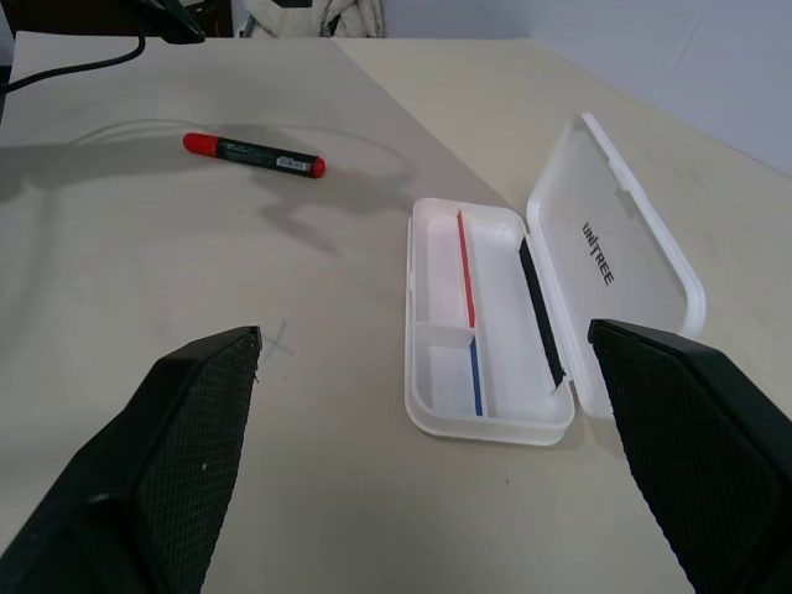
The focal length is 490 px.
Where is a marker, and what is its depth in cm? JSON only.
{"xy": [235, 151], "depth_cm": 40.6}
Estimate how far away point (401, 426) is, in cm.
23.6
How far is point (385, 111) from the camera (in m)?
0.532
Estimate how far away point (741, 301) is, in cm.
35.9
